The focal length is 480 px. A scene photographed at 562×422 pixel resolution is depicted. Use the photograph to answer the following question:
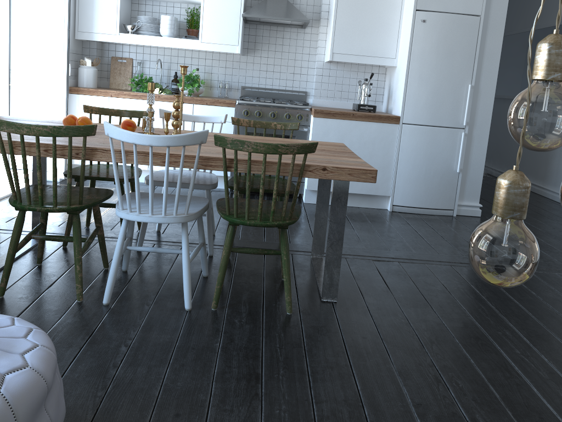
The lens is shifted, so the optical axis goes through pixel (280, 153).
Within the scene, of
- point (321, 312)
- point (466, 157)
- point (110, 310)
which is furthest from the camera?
point (466, 157)

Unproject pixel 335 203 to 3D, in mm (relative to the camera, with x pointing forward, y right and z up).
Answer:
(2385, 267, -245)

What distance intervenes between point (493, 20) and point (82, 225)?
3.80m

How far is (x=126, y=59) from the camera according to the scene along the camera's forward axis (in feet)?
16.4

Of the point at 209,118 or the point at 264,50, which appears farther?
the point at 264,50

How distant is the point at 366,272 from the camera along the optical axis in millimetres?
2903

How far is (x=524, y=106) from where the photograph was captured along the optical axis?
54 cm

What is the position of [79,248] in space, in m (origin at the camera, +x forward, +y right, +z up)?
(2.24, -0.93, -0.44)

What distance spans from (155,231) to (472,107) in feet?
9.82

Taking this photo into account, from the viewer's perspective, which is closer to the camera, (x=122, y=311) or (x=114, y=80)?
(x=122, y=311)

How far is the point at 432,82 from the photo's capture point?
428 centimetres

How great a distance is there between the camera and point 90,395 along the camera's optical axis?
5.23 ft

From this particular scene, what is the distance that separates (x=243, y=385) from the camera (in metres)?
1.72

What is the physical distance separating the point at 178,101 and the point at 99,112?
0.78 metres

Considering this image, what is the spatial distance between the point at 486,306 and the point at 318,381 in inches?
48.3

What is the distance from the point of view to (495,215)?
0.54 m

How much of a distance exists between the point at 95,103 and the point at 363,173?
3236 millimetres

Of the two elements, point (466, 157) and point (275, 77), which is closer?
point (466, 157)

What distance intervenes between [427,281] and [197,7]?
3.54 metres

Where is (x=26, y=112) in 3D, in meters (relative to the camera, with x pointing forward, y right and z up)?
(12.90, -6.79, 1.08)

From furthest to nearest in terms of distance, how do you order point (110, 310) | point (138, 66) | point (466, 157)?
point (138, 66), point (466, 157), point (110, 310)

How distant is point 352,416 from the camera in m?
1.61

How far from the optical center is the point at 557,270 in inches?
127
